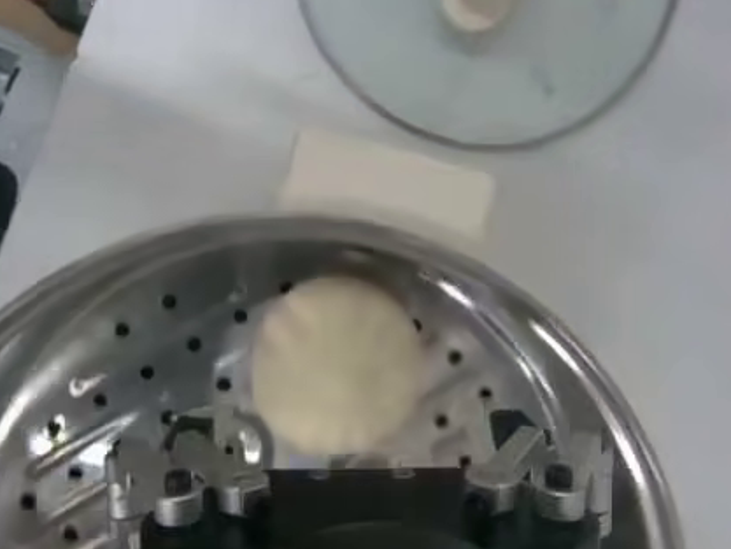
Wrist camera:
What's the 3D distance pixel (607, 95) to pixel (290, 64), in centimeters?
about 23.0cm

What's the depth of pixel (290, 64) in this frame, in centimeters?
about 40.7cm

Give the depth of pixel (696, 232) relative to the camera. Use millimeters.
about 444mm

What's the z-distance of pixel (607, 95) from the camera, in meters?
about 0.431m

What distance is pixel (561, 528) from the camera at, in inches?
about 5.7in

